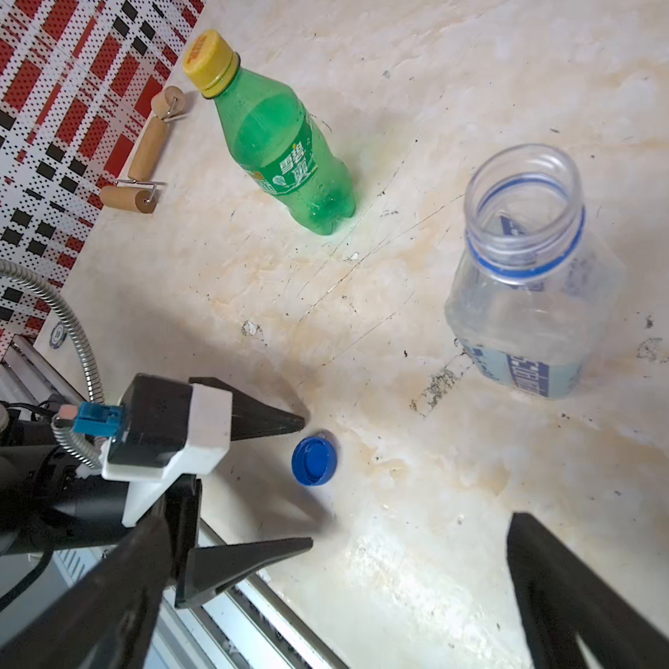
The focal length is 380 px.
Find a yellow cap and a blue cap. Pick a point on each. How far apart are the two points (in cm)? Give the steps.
Yellow cap: pixel (211, 63), depth ≈ 21.9 cm
Blue cap: pixel (315, 451), depth ≈ 28.3 cm
Difference in the image plane ≈ 23.8 cm
Depth difference = 28.3 - 21.9 = 6.4 cm
Distance = √(difference in the image plane² + depth difference²) = √(23.8² + 6.4²) = 24.6 cm
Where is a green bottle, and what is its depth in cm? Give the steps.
Position in the image: (277, 147)
Edges: (232, 157), (304, 107)
Span in pixels = √((304 - 232)² + (157 - 107)²) = 88 px
Actual span ≈ 5.9 cm
Depth = focal length × actual span / span in pixels = 380 × 5.9 / 88 = 25.5 cm
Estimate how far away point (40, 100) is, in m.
0.563
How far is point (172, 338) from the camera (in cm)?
41.2
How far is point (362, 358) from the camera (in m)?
0.292
